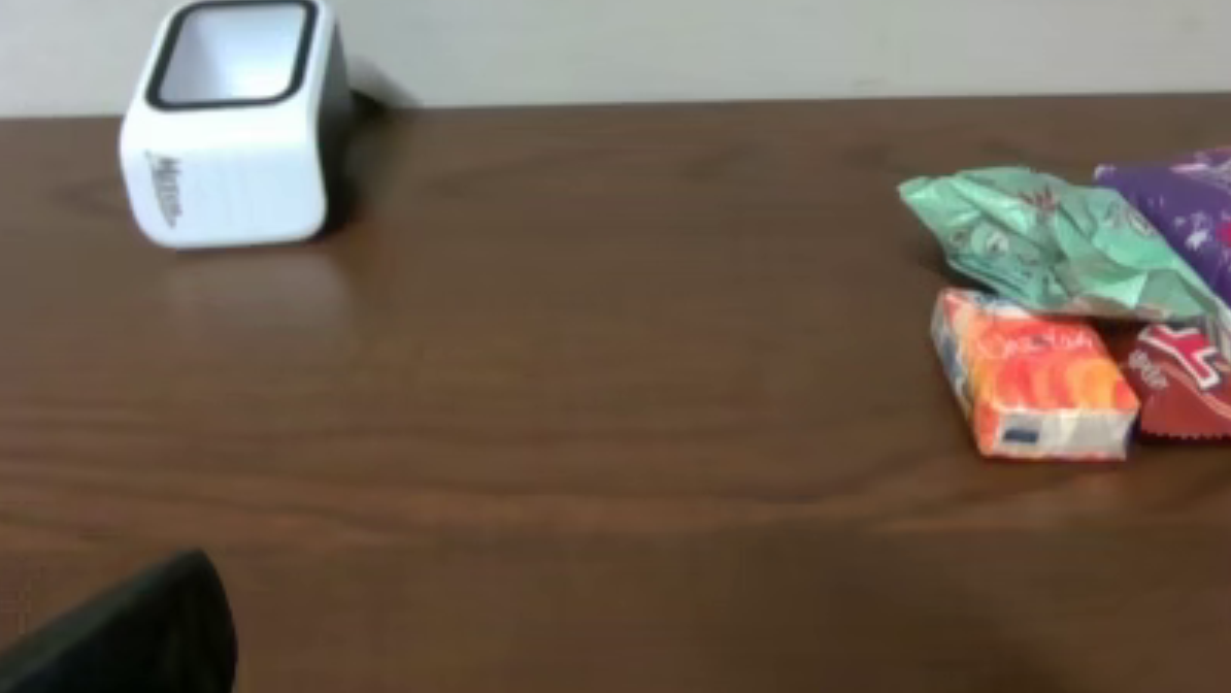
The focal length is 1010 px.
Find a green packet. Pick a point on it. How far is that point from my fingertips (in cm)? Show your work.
Where the fingertips would meet: pixel (709, 624), depth ~ 9.5 cm
Green packet: pixel (1046, 239), depth ~ 37.9 cm
Ahead = object depth - fingertip depth = 37.9 - 9.5 = 28.4 cm
Right of the fingertips ~ 12.7 cm
Down from the fingertips ~ -4.1 cm
Distance = sqrt(ahead**2 + right**2 + down**2) = sqrt(28.4**2 + 12.7**2 + (-4.1)**2) = 31.4 cm
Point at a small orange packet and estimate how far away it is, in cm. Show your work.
Location: (1025, 363)
Edges: (945, 363), (1132, 417)
Size in pixels = sqrt((1132 - 945)**2 + (417 - 363)**2) = 195 px
Actual size ~ 6.5 cm
Depth = focal length * actual size / size in pixels = 1010 * 6.5 / 195 = 33.7 cm
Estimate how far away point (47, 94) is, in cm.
60.1
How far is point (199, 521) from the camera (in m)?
0.327
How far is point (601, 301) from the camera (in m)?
0.434
